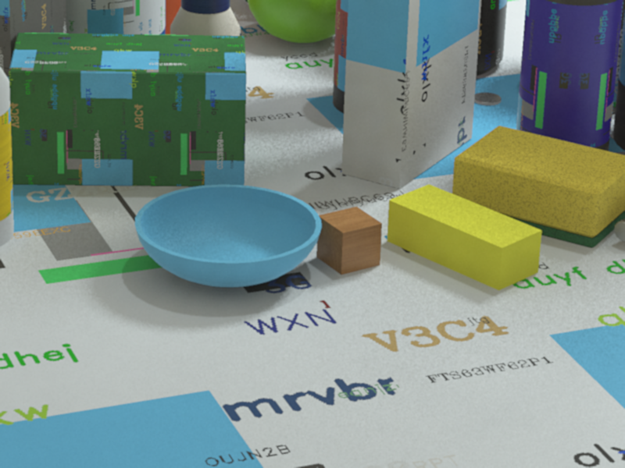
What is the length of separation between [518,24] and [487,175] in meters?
0.339

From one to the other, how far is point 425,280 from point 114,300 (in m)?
0.168

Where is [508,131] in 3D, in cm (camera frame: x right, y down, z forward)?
(11.5, -6.0, 128.2)

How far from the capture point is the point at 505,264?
1168 mm

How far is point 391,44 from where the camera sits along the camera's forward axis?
1.254 meters

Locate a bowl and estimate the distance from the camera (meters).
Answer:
(227,233), 1.211 meters

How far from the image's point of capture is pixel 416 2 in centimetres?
124.6

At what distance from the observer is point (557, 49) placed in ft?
4.219

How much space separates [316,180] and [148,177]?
9.9cm

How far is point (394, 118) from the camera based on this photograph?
4.170 ft

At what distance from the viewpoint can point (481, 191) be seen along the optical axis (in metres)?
1.245

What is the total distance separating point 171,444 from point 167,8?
0.534m

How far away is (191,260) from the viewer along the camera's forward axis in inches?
44.59

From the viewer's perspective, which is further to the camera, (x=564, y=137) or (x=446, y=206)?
(x=564, y=137)

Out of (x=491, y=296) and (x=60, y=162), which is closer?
(x=491, y=296)

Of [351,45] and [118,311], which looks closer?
[118,311]

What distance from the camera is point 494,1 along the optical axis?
143.7 centimetres

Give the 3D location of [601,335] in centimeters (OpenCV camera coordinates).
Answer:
(14.8, 5.2, 112.8)
